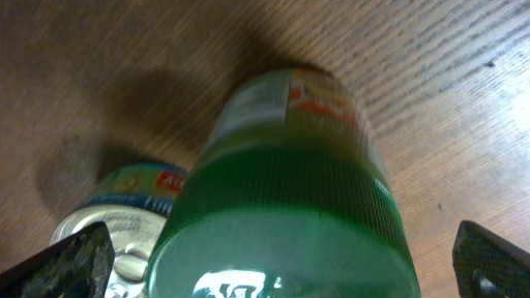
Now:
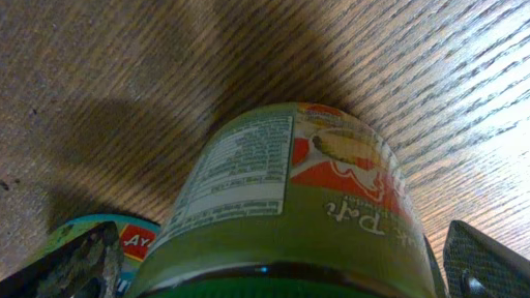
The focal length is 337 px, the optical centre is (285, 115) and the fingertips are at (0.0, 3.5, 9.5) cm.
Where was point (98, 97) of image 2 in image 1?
[145, 68]
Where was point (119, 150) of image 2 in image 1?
[159, 110]
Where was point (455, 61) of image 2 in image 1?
[405, 38]
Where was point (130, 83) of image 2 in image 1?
[171, 57]
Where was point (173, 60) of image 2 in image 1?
[203, 40]
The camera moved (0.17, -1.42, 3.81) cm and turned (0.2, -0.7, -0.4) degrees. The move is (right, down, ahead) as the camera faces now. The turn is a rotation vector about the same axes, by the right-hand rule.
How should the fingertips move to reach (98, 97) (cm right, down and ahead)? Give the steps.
Match in image 1: (145, 68)
Lens distortion: small
With the camera's turn undone = (145, 68) rotated by (-0.2, 0.7, 0.4) degrees = (150, 68)
Parallax in x = 150 − 98 = 52 px
Pixels from centre = 150 − 285 = -135 px
Depth = (focal length × move right − pixels from centre × move ahead) ÷ parallax = (337 × 0.17 − (-135) × 3.81) ÷ 52 = (57.29 − (-514.35)) ÷ 52 = 571.64 ÷ 52 = 11.0 cm
Right of the camera = (x − centre x) × depth ÷ focal length = (98 − 285) × 11.0 ÷ 337 = -6.1 cm
Down from the camera = (y − centre y) × depth ÷ focal length = (97 − 115) × 11.0 ÷ 337 = -0.6 cm
Offset = (right, down, depth) − fingertips = (-6.1, -0.6, 11.0) − (0.0, 3.5, 9.5) = (-6.1, -4.1, 1.5) cm
Between the fingers? no
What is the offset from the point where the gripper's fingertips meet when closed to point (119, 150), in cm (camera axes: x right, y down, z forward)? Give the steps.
Match in image 1: (159, 110)
Lens distortion: small
With the camera's turn undone = (159, 110) rotated by (-0.2, 0.7, 0.4) degrees = (164, 110)
Parallax in x = 164 − 119 = 45 px
Pixels from centre = 164 − 285 = -121 px
Depth = (focal length × move right − pixels from centre × move ahead) ÷ parallax = (337 × 0.17 − (-121) × 3.81) ÷ 45 = (57.29 − (-461.01)) ÷ 45 = 518.3 ÷ 45 = 11.5 cm
Right of the camera = (x − centre x) × depth ÷ focal length = (119 − 285) × 11.5 ÷ 337 = -5.7 cm
Down from the camera = (y − centre y) × depth ÷ focal length = (150 − 115) × 11.5 ÷ 337 = 1.2 cm
Offset = (right, down, depth) − fingertips = (-5.7, 1.2, 11.5) − (0.0, 3.5, 9.5) = (-5.7, -2.3, 2.0) cm
Between the fingers? no
